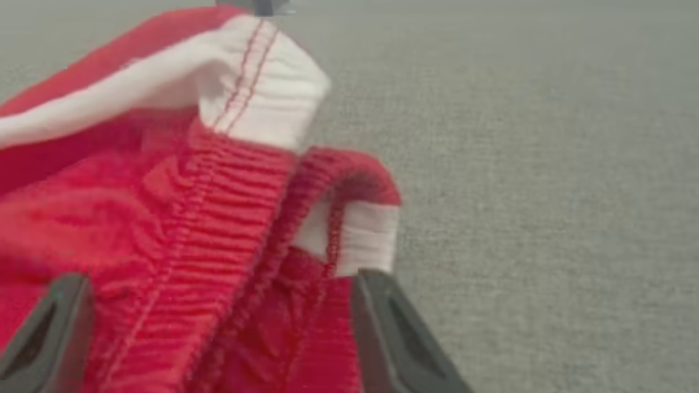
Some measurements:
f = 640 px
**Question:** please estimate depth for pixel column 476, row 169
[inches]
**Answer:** 8.0

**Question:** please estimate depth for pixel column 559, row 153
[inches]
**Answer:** 8.2

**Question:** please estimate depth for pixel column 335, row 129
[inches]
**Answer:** 8.7

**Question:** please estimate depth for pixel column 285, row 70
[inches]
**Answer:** 4.6

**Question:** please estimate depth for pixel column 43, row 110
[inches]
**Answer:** 5.3

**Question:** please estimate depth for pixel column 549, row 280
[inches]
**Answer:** 6.5

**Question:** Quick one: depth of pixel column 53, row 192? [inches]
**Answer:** 5.0

